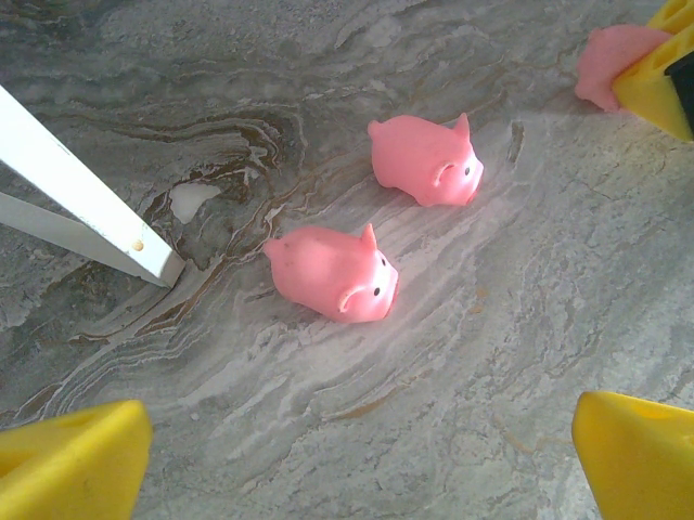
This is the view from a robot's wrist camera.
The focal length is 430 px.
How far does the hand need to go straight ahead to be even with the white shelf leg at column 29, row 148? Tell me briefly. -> Roughly 3 centimeters ahead of the tips.
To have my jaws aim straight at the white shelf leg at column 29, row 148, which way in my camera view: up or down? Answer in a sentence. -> It's up.
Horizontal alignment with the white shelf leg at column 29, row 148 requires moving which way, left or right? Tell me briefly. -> Easy: left.
